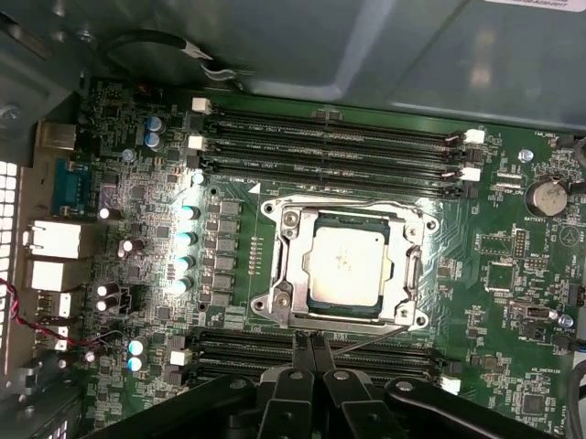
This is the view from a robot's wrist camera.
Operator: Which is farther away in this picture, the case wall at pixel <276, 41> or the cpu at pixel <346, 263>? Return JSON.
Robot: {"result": "cpu"}
